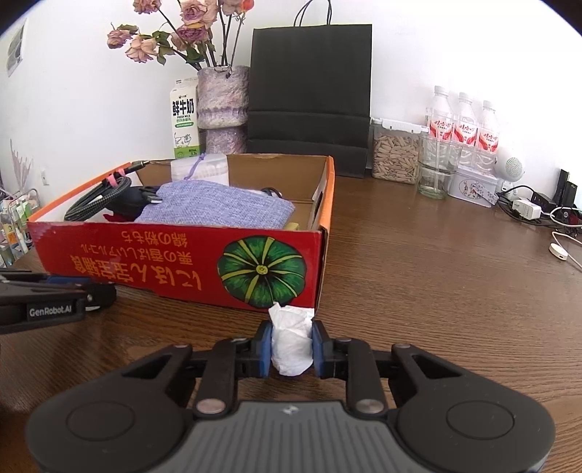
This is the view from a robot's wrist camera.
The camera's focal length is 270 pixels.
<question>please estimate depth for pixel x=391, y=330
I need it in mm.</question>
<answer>187 millimetres</answer>
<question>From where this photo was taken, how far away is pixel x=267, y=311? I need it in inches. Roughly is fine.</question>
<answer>8 inches</answer>
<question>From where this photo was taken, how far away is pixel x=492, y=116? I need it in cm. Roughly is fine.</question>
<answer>42 centimetres</answer>
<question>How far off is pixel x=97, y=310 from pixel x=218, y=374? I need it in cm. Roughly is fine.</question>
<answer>20 centimetres</answer>
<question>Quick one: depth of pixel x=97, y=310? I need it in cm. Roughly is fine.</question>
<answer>19 centimetres</answer>
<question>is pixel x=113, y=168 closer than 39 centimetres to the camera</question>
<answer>no</answer>
